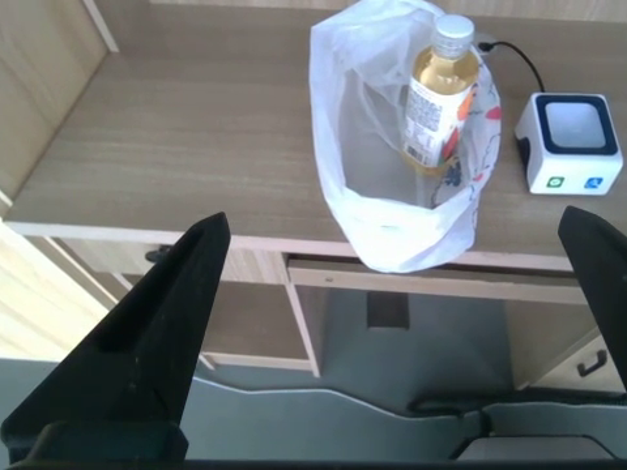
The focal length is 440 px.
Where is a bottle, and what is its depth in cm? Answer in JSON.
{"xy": [444, 77], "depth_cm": 43.5}
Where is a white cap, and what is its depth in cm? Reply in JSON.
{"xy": [452, 25], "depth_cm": 41.3}
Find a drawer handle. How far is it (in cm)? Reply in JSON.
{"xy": [585, 371], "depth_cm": 81.1}
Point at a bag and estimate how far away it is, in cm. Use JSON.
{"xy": [406, 236], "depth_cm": 42.0}
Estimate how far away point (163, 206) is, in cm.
51.6
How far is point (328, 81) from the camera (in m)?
0.495
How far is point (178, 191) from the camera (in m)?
0.528
